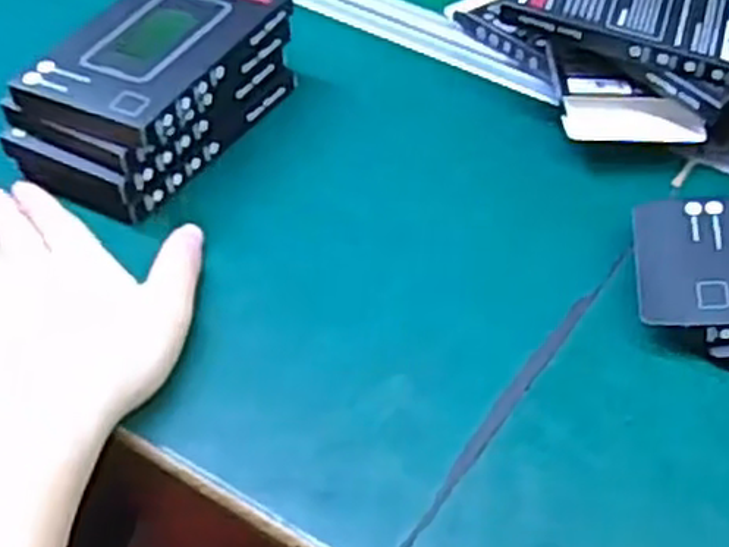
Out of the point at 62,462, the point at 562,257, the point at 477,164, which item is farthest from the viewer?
the point at 477,164

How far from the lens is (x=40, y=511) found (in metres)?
0.35

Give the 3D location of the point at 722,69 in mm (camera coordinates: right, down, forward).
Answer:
(183, -105, 476)

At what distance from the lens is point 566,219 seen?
1.592 ft

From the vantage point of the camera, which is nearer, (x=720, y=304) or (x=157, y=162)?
(x=720, y=304)

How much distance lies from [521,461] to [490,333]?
7.0cm

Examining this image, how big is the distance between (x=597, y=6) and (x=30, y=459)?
34.3 centimetres

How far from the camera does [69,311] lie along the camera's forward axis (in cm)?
43.3

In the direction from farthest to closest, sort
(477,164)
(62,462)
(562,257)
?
(477,164)
(562,257)
(62,462)

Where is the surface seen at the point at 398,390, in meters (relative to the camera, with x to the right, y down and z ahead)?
(0.015, 0.052, 0.423)

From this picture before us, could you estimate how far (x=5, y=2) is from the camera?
753 millimetres

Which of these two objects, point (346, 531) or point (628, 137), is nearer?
point (346, 531)

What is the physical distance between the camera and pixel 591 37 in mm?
493

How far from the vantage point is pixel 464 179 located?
51.8 centimetres

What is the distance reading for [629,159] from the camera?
0.52 m

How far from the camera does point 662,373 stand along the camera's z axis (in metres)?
0.41

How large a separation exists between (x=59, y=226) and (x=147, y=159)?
0.171 ft

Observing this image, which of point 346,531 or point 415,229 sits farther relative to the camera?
point 415,229

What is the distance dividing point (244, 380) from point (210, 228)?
10.0 cm

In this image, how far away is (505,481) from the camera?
0.38m

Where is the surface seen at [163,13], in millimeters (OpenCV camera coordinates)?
(-101, -134, 528)

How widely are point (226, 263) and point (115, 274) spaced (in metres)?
0.05

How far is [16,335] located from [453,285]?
19.1cm
